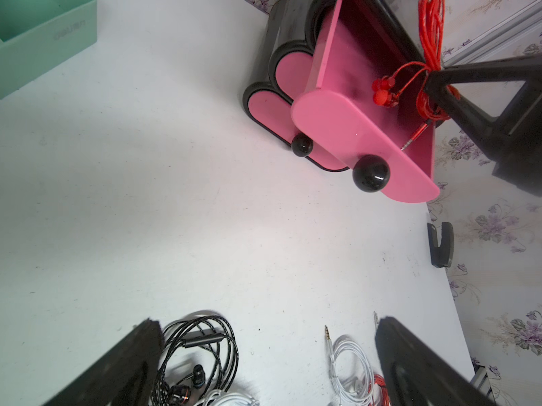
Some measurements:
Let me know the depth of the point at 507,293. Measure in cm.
~55.4 cm
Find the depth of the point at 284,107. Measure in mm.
~290 mm
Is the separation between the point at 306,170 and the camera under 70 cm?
Yep
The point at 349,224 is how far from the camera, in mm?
~395 mm
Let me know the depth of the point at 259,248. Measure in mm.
~278 mm
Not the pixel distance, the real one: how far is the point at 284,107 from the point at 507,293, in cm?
~69.6 cm
